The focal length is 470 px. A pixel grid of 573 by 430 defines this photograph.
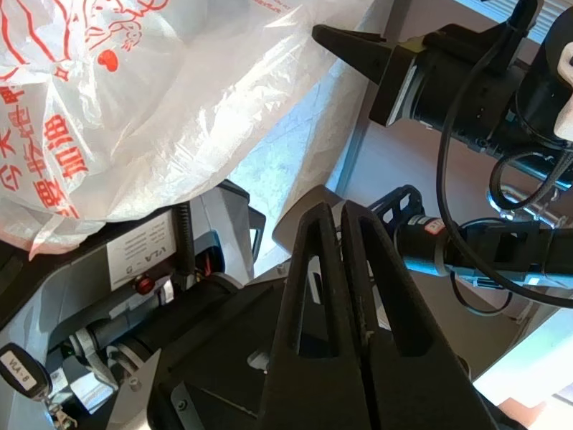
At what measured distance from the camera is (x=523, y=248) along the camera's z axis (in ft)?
1.794

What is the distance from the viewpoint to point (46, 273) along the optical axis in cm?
47.0

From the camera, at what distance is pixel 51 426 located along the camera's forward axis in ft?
1.816

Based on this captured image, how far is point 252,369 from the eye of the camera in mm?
434
